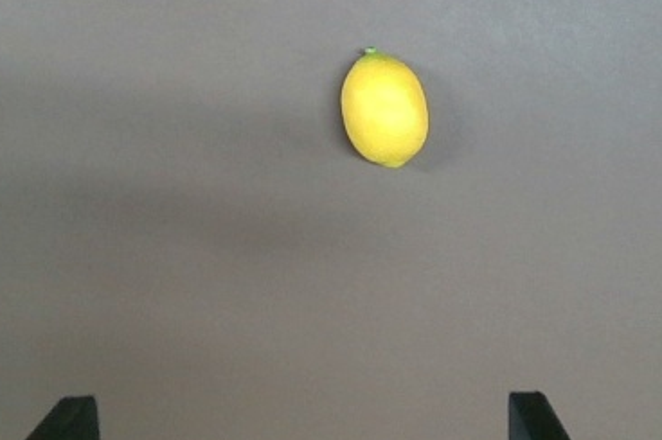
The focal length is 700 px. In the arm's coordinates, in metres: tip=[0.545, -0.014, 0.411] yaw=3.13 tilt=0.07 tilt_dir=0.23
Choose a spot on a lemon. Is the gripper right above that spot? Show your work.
Lemon: at (385, 103)
Going straight down, the gripper lands at: (365, 163)
Error right in the image ≈ 0.015 m
Error up in the image ≈ 0.047 m
Image right, in the arm's axes = (cos(yaw), sin(yaw)) = (cos(3.13), sin(3.13)) = (-1.000, 0.012)
Image up, in the arm's axes = (-sin(yaw), cos(yaw)) = (-0.012, -1.000)
Move = error right × image right + error up × image up = 0.015 × (-1.000, 0.012) + 0.047 × (-0.012, -1.000) = (-0.016, -0.047) m
Target = tip + move = (0.545, -0.014) + (-0.016, -0.047) = (0.529, -0.061) m
Length of the move = √((-0.016)² + (-0.047)²) = 0.050 m
Lined up (within 0.02 m)? 0.050 ≥ 0.02, so no
